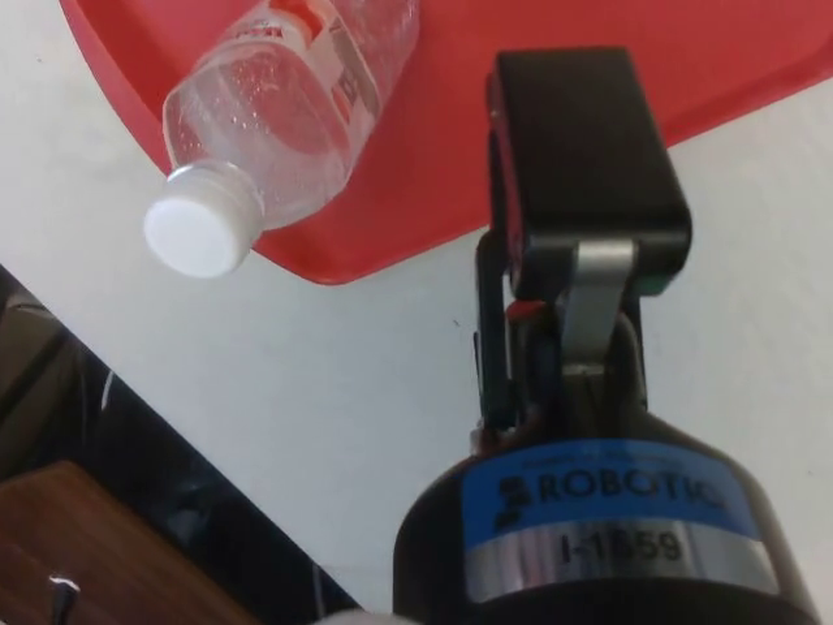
The cap: how wide? Answer in millimeters. A rough figure will do.
Looks like 30 mm.
Depth reading at the cap? Answer in millimeters. A rough figure will do.
240 mm.
dist the red tray near column 716, row 59 to the cap near column 203, row 224? Answer in millimeters. A rough figure will do.
It comes to 287 mm.
The bottle near column 270, row 123 and the red tray: which is further from the camera?
That's the red tray.
